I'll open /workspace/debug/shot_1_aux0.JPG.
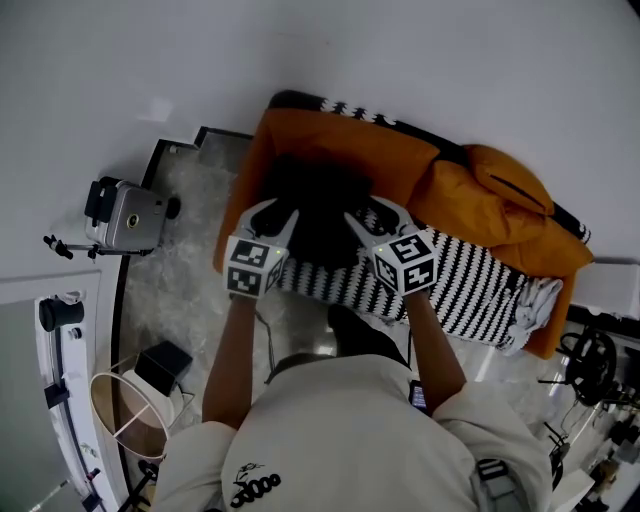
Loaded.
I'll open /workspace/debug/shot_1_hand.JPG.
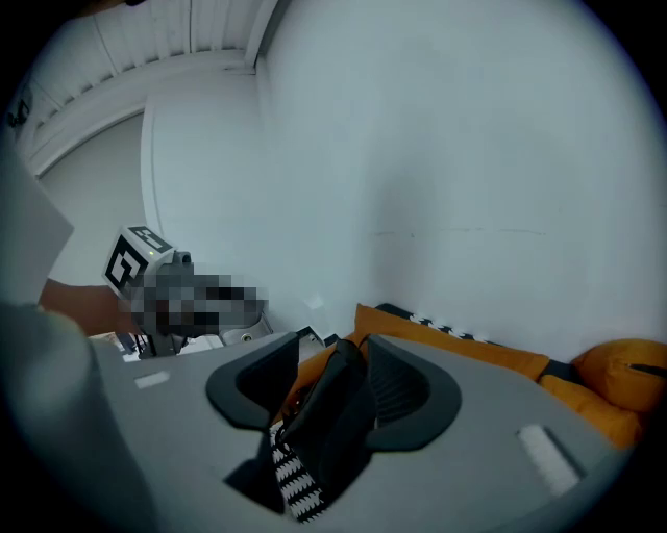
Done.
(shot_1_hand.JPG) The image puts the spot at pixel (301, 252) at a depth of one hundred twenty centimetres.
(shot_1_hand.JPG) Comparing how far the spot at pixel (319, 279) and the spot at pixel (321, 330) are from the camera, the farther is the spot at pixel (321, 330).
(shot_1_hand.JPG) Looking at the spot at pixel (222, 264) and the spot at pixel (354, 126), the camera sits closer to the spot at pixel (354, 126).
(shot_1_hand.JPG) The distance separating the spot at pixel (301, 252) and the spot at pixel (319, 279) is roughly twenty-seven centimetres.
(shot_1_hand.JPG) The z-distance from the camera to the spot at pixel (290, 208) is one hundred thirteen centimetres.
